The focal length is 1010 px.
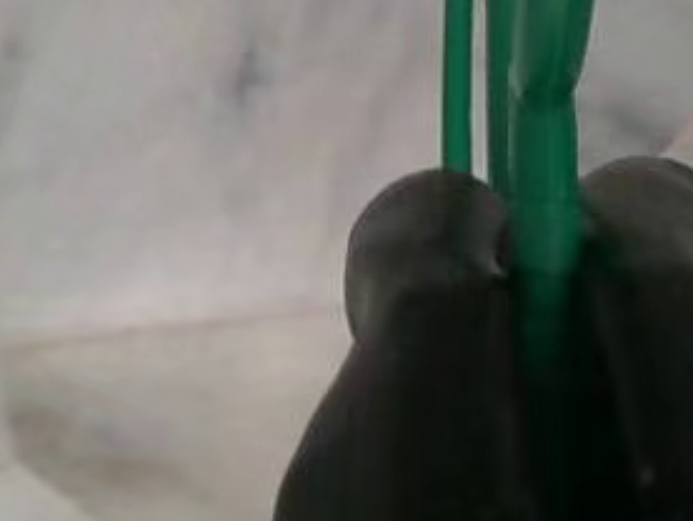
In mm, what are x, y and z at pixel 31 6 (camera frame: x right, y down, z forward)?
(-201, -164, 656)

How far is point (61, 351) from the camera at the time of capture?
0.694 meters

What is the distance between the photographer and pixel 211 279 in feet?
2.180

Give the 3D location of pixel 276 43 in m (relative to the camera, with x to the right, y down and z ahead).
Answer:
(-0.042, -0.135, 0.627)

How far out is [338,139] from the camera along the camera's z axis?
631 millimetres

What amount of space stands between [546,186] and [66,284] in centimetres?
64.1

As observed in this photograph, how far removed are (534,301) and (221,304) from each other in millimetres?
599

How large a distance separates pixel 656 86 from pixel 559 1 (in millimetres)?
544

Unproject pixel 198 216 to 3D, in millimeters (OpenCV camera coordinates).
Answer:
(-92, -29, 659)

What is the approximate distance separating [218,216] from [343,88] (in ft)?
0.381

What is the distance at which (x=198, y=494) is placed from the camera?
0.692 m

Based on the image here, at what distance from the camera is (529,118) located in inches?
3.03

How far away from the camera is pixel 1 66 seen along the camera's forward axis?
0.668m

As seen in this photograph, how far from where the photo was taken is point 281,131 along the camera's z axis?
0.638 m

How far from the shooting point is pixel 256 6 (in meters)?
0.625

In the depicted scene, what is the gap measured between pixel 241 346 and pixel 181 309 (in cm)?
4.6

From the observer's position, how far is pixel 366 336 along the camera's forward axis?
7.3cm

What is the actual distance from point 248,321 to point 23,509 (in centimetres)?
20.8
